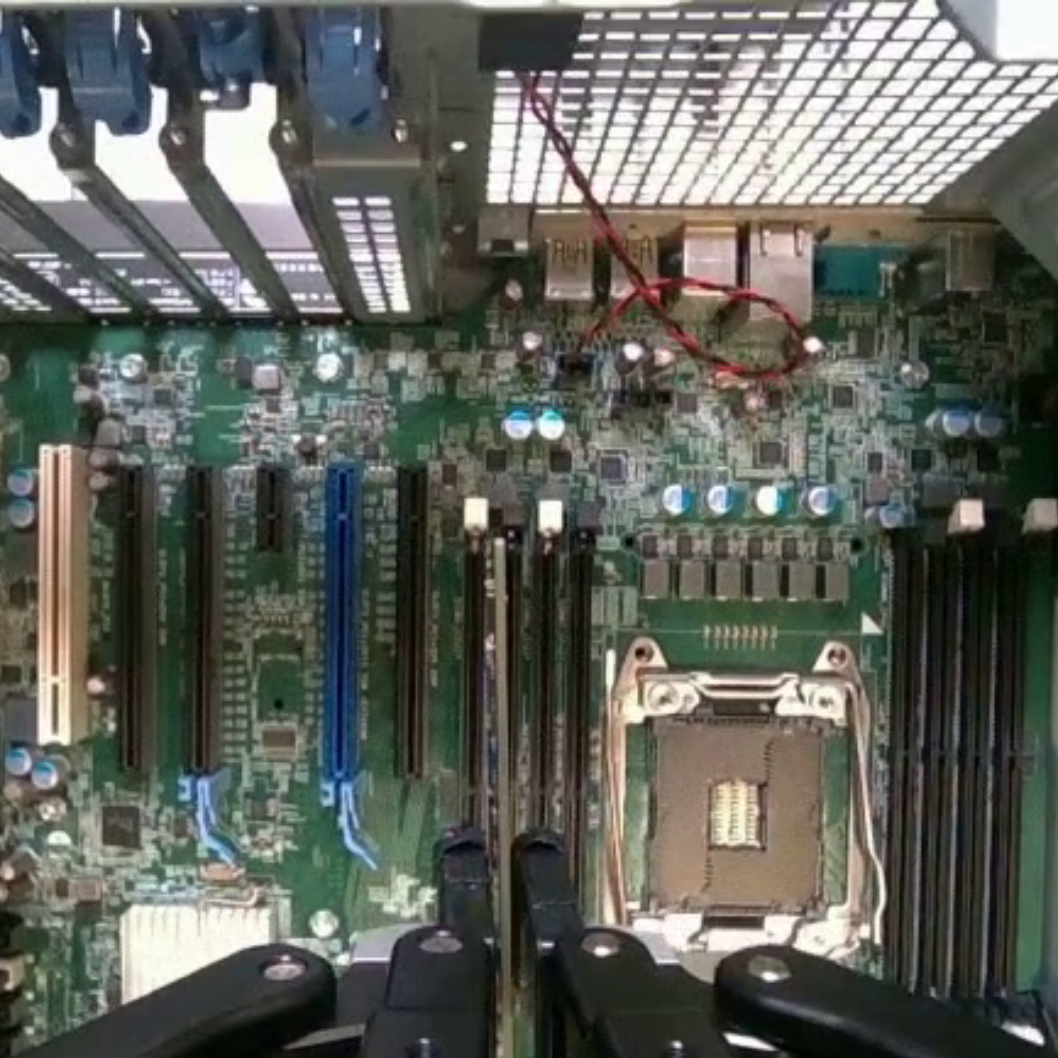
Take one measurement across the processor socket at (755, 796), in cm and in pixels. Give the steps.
Physical span ≈ 7.8 cm
Endpoints: (604, 793), (870, 800)
Span in the image = √((870 - 604)² + (800 - 793)²) = 266 px
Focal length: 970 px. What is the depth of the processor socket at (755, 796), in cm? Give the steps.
Depth = focal length · physical span / span in the image = 970 · 7.8 / 266 = 28.4 cm
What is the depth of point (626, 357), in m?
0.27
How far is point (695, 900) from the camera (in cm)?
28.0
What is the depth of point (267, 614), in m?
0.29
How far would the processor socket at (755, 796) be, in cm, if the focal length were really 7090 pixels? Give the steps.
Depth = focal length · physical span / span in the image = 7090 · 7.8 / 266 = 207.9 cm
